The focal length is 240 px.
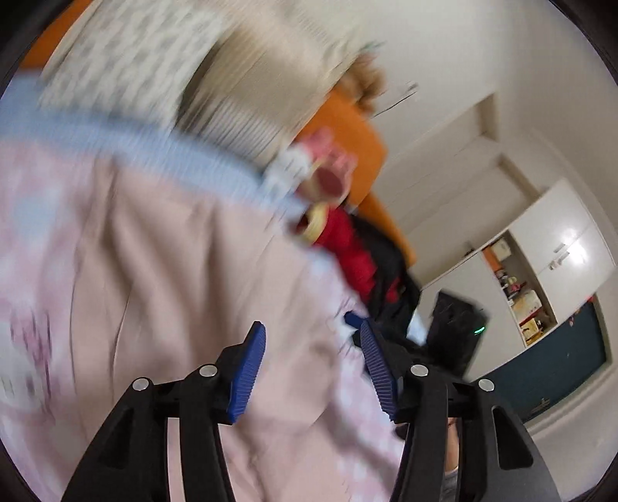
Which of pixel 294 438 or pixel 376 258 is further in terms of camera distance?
pixel 376 258

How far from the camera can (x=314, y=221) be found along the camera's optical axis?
0.620m

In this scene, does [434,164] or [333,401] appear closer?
[333,401]

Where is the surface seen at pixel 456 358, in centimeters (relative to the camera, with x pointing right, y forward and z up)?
(15.7, 20.9, -9.9)

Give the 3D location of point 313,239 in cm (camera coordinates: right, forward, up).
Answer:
(0.5, 65.5, 7.6)

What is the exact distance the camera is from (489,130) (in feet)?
5.505

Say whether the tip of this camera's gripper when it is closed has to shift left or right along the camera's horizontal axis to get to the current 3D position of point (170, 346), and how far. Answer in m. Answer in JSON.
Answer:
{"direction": "left", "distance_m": 0.155}

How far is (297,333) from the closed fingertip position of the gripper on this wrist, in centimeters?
26.7

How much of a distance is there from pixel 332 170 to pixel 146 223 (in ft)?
2.367

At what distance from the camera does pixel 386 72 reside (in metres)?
0.946

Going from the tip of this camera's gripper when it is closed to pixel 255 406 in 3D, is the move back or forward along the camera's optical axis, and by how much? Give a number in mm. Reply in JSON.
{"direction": "forward", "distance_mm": 117}

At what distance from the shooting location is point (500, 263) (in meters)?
1.602

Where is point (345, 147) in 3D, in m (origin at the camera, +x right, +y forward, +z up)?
(0.154, 0.969, 0.537)

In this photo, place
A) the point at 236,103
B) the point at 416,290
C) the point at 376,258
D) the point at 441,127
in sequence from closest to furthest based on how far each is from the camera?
the point at 236,103 < the point at 376,258 < the point at 416,290 < the point at 441,127

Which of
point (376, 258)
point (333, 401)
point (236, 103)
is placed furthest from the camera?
point (376, 258)

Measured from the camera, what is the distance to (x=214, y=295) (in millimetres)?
314

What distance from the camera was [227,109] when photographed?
1.670ft

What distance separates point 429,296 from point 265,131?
76.90 inches

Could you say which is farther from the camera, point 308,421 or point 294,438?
point 308,421

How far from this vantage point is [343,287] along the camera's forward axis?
65.0 cm

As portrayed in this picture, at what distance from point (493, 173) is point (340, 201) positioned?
2.312 m

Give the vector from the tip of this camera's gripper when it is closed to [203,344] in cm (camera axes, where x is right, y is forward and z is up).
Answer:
(-13.0, 12.7, -5.9)

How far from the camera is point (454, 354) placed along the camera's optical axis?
0.212 m

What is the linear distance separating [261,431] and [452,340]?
0.793 feet

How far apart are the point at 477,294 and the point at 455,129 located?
1542mm

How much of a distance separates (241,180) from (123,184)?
0.399 metres

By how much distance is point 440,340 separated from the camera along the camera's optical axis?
22.8 centimetres
